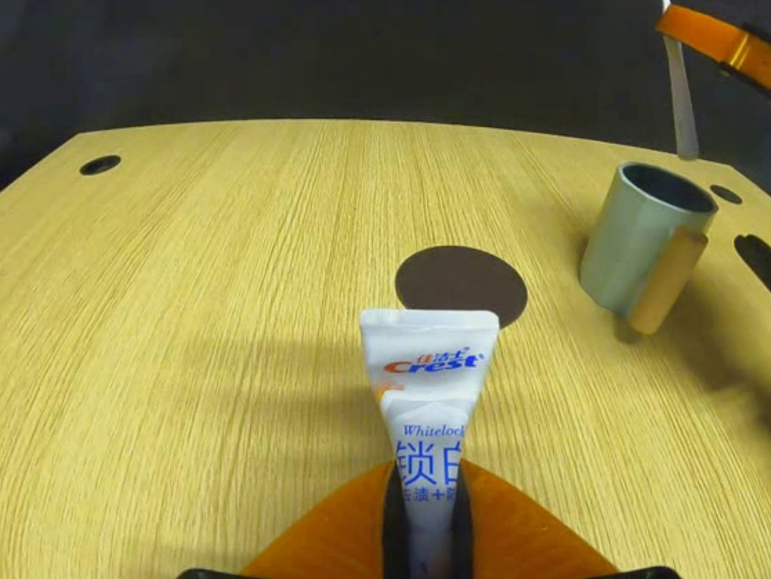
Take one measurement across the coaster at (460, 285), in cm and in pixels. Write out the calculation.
Real span ~ 9.7 cm
Edges: (398, 270), (528, 294)
Apparent span = sqrt((528 - 398)**2 + (294 - 270)**2) = 132 px
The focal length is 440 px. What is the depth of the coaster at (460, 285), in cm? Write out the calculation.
Depth = focal length * real span / apparent span = 440 * 9.7 / 132 = 32.3 cm
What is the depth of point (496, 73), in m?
0.56
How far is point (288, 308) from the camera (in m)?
0.28
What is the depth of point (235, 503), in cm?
16.9
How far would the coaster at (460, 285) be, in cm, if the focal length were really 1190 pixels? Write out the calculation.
Depth = focal length * real span / apparent span = 1190 * 9.7 / 132 = 87.4 cm
